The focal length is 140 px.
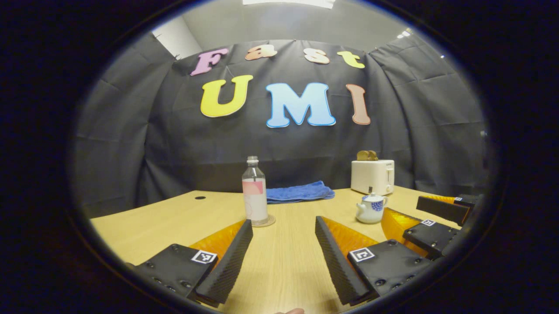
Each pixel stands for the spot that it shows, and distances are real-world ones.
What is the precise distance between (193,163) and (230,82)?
2.059 ft

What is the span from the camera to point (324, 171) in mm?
726

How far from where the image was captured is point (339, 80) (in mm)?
733

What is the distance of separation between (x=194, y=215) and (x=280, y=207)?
0.326 m

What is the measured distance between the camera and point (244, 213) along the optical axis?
446 mm

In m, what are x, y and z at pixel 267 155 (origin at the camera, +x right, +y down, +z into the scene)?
(-0.062, -0.023, 0.716)

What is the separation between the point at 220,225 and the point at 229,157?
453 mm

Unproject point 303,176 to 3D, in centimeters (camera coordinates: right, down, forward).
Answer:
(13.0, 10.4, 73.4)

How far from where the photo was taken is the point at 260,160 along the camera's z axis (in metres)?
0.717

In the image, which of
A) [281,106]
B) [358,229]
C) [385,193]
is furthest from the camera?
[281,106]

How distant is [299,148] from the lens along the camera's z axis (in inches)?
28.09

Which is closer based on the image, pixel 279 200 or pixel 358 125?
pixel 279 200

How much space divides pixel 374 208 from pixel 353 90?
854mm

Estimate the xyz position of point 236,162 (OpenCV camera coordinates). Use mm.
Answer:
(-227, 18, 721)

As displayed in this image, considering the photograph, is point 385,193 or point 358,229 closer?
point 358,229

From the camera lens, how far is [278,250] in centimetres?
22.9

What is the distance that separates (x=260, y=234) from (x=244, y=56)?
4.078ft

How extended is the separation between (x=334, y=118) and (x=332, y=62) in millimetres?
557

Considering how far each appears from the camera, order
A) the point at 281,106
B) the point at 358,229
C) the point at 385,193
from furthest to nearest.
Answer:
the point at 281,106, the point at 385,193, the point at 358,229

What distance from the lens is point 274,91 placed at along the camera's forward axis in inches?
28.18

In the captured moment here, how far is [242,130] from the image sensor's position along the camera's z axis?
719 mm

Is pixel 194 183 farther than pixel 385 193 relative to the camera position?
Yes

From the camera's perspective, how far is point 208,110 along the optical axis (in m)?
0.717
